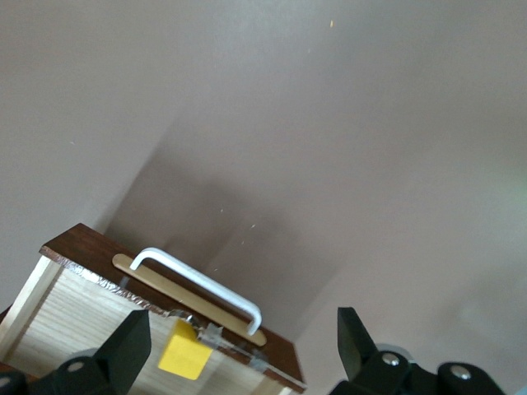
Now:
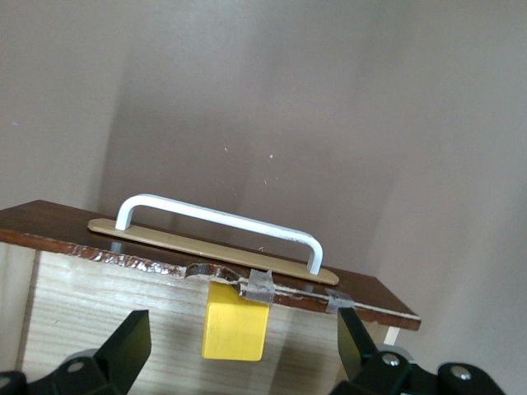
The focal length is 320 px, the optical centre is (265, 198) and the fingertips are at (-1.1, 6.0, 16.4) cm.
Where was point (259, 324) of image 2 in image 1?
[202, 358]
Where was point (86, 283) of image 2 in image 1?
[92, 288]
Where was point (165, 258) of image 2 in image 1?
[156, 301]
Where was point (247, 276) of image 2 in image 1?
[205, 327]
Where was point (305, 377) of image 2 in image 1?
out of view
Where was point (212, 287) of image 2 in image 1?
[180, 322]
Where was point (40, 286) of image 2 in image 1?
[60, 281]
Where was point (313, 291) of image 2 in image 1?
[244, 348]
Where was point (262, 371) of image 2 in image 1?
[194, 384]
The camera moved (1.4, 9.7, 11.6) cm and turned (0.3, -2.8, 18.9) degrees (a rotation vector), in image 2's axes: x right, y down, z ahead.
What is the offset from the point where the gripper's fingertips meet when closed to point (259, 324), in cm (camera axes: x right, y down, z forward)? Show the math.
Match in image 1: (202, 358)
Lens distortion: small
With the camera's turn undone = (202, 358) rotated by (-0.3, 2.8, -18.9) degrees = (273, 369)
Disparity in y = 369 - 324 = 45 px
Pixels from centre = 369 - 198 = 171 px
Depth = (focal length · move down - pixels from centre · move ahead) / disparity = (320 · 9.7 - 171 · 11.6) / 45 = (3104 - 1983.6) / 45 = 1120.4 / 45 = 24.9 cm
Right of the camera = (x - centre x) · depth / focal length = (259 - 265) · 24.9 / 320 = -0.5 cm
Down from the camera = (y - centre y) · depth / focal length = (324 - 198) · 24.9 / 320 = 9.8 cm
Offset = (right, down, depth) - fingertips = (-0.5, 9.8, 24.9) - (-1.1, 6.0, 16.4) = (0.6, 3.8, 8.5) cm
Between the fingers? no
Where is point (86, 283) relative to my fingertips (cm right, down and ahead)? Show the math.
Match in image 1: (92, 288)
Lens distortion: small
With the camera's turn undone = (92, 288) rotated by (-0.3, 2.8, -18.9) degrees = (149, 335)
Disparity in x = 149 - 86 = 63 px
Pixels from centre = 149 - 265 = -116 px
Depth = (focal length · move right - pixels from centre · move ahead) / disparity = (320 · 1.4 - (-116) · 11.6) / 63 = (448 - (-1345.6)) / 63 = 1793.6 / 63 = 28.5 cm
Right of the camera ≈ -16.1 cm
Down from the camera ≈ 7.7 cm
Offset = (right, down, depth) - fingertips = (-16.1, 7.7, 28.5) - (-1.1, 6.0, 16.4) = (-15.0, 1.7, 12.1) cm
Between the fingers? no
